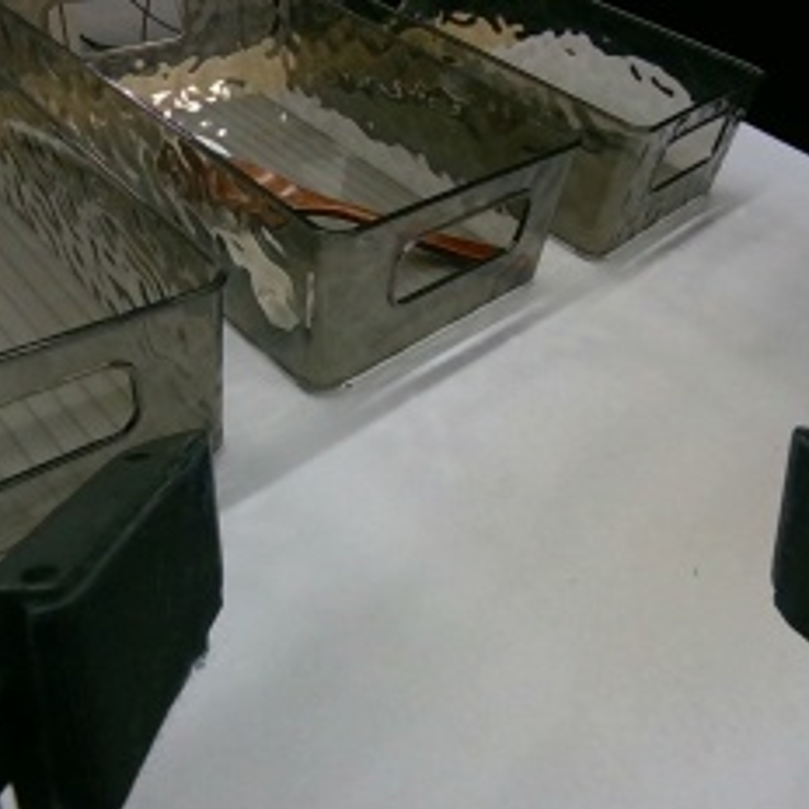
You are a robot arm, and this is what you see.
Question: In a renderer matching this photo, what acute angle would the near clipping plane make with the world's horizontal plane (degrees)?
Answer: ~45°.

